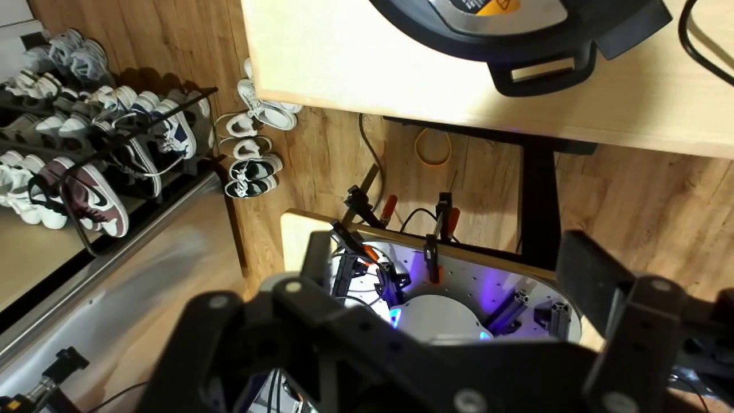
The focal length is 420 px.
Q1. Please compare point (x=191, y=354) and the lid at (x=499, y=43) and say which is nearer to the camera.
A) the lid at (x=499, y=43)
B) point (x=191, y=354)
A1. B

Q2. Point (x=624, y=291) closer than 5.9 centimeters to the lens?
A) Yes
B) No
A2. B

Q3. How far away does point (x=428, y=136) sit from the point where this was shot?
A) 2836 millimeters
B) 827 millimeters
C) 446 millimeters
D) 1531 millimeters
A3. D

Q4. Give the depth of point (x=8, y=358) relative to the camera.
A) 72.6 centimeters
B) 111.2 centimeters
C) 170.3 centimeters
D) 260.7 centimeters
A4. B

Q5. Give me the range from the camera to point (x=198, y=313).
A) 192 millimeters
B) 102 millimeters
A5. B

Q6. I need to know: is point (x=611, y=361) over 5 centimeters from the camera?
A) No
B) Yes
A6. B

